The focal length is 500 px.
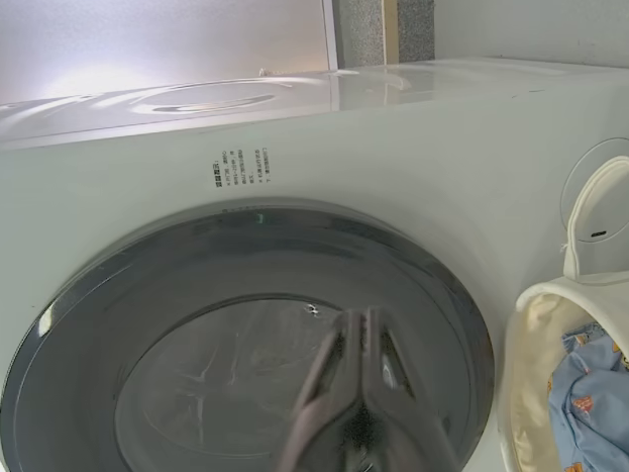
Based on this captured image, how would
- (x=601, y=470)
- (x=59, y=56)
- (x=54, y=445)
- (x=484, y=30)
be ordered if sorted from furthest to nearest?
(x=59, y=56), (x=484, y=30), (x=54, y=445), (x=601, y=470)

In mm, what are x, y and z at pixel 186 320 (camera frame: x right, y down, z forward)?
(-116, 77, 460)

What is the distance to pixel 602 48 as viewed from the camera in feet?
1.90

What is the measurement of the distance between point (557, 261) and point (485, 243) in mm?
94

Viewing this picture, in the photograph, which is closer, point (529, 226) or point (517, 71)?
point (529, 226)

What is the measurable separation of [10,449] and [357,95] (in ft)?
1.49

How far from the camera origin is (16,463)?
1.507 ft

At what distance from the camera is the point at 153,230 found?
39.6 cm

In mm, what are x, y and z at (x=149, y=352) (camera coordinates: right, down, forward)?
(-154, 109, 477)

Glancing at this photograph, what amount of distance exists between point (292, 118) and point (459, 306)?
0.23 metres

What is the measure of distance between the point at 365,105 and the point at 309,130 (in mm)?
59

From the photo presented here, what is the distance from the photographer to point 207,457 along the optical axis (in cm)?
57.1

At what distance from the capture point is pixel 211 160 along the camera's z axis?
409 millimetres

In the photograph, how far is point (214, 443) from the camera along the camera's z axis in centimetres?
57.4

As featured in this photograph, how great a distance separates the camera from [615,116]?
45.7cm

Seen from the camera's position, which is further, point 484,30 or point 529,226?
point 484,30

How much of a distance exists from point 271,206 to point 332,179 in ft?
0.19

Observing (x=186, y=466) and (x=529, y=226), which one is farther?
(x=186, y=466)

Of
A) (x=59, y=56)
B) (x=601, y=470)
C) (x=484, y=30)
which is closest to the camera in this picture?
(x=601, y=470)

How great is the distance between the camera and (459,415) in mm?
516

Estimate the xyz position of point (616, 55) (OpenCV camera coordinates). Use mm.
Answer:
(355, -215, 554)

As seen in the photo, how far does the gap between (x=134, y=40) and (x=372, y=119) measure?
1001mm

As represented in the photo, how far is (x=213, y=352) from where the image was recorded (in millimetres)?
518
